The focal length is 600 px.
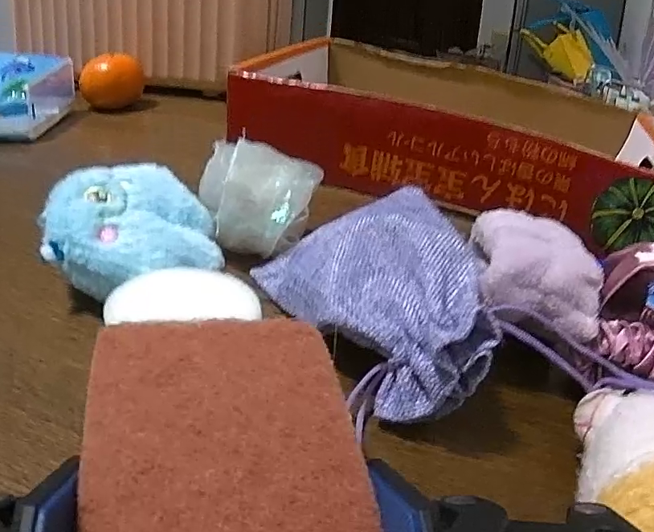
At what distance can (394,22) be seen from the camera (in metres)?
4.534

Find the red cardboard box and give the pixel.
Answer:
(459, 149)

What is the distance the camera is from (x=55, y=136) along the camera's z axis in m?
0.464

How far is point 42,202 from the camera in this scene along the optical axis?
35.0cm

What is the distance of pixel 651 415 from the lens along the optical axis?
0.560ft

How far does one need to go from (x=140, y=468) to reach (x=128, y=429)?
0.012 meters

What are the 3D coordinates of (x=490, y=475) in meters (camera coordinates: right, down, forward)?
(0.061, 0.074, 0.203)

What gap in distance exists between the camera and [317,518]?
11.4cm

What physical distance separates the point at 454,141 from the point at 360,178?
0.231 feet

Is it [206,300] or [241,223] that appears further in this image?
[241,223]

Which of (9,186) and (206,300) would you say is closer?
(206,300)

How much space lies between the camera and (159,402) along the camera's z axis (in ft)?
0.440

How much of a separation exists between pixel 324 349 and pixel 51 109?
0.427 m

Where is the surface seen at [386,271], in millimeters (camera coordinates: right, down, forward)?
(25, 2, 245)

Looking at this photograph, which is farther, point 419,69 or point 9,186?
point 419,69

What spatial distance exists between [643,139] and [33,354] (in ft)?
1.656

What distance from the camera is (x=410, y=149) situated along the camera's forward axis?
0.379m

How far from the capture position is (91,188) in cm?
26.2

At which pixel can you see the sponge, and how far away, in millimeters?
(226, 472), 120 millimeters
